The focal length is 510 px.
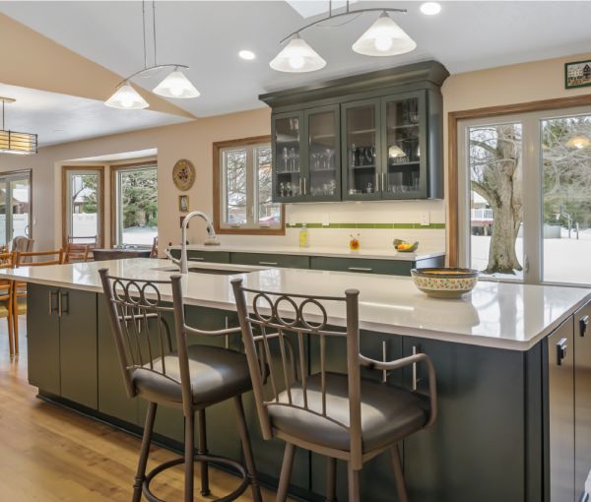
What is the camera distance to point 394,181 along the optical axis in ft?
14.4

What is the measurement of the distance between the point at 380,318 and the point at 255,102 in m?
4.35

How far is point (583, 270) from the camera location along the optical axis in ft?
13.0

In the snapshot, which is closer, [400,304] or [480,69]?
[400,304]

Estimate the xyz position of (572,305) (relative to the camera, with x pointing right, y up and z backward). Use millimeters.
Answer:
(1026, -202, -1891)

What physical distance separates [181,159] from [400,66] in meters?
3.22

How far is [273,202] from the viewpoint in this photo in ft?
17.0

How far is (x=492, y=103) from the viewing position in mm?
4188

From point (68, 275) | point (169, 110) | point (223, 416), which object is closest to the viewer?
point (223, 416)

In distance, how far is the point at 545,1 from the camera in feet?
10.6

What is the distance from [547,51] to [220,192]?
12.0ft

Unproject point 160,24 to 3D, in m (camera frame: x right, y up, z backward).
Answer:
(-1.12, 1.88, -4.22)

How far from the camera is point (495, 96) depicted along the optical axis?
4.17m

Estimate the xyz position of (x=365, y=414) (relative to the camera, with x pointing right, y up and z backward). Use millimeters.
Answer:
(197, -458, -1427)

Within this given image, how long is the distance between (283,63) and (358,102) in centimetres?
208

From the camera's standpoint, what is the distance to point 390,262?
4062mm

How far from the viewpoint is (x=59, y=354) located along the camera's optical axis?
311 centimetres

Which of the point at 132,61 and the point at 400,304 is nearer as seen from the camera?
the point at 400,304

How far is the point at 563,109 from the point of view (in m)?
3.92

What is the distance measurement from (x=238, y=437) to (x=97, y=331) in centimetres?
110

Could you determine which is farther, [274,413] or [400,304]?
[400,304]

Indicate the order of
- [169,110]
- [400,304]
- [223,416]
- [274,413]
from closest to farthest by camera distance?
[274,413]
[400,304]
[223,416]
[169,110]

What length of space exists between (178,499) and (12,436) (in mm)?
1222
